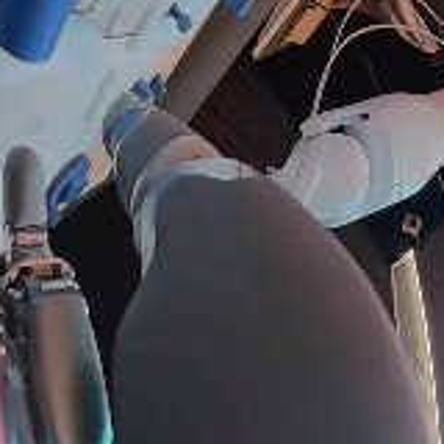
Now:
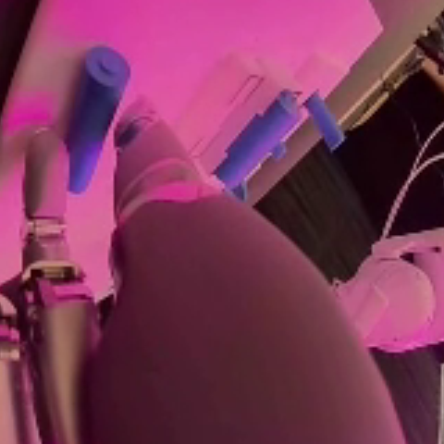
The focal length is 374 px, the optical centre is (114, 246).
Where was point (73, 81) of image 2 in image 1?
out of view
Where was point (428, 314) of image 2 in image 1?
[364, 182]
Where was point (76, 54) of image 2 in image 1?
out of view
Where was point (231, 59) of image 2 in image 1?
out of view
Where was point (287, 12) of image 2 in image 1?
out of view
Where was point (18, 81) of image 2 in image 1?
out of view
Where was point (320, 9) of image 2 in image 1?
out of view
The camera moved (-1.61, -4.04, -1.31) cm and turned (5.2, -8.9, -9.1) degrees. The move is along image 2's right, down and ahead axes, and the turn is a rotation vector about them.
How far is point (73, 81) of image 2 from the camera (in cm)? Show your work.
Same point in image 1: out of view, so can't triangulate
Estimated depth: about 11.5 cm
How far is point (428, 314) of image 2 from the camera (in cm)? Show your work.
Same point in image 1: (364, 182)
Lens distortion: too large to triangulate
Estimated depth: about 32.1 cm
